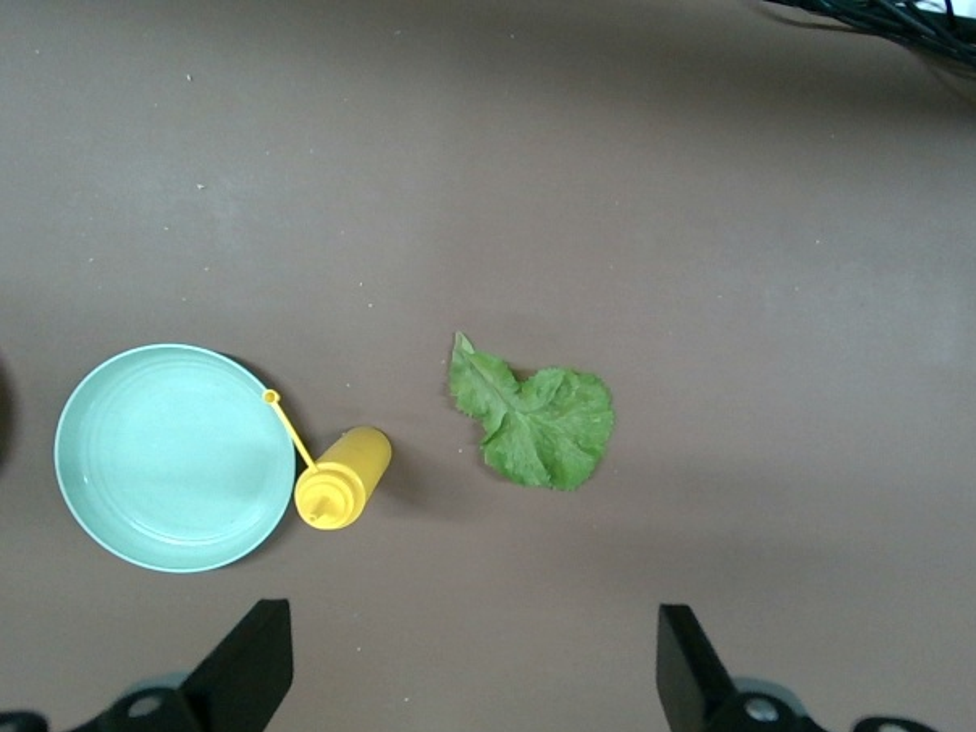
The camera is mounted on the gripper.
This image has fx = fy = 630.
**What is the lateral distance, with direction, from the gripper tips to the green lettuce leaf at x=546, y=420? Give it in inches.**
right by 1.5

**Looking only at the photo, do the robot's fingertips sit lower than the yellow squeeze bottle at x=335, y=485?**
yes

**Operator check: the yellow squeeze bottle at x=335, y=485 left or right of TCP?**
left

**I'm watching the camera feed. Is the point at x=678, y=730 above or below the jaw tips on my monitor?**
below

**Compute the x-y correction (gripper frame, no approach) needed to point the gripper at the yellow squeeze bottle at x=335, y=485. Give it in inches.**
left by 4.3, down by 1.2

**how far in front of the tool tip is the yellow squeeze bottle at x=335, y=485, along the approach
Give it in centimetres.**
24.6

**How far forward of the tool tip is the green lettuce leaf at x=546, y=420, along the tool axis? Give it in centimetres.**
39.9

